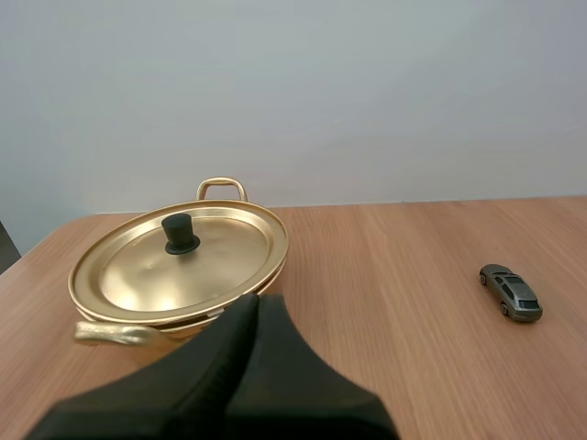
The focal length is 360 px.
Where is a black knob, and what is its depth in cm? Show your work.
Position in the image: (182, 235)
Edge pixels: (177, 214), (183, 253)
Size in the image = √((183 - 177)² + (253 - 214)²) = 39 px
True size ≈ 3.0 cm
Distance = focal length × true size / size in the image = 360 × 3.0 / 39 = 27.7 cm
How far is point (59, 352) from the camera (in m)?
0.298
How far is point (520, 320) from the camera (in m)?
0.291
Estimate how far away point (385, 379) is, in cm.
25.8
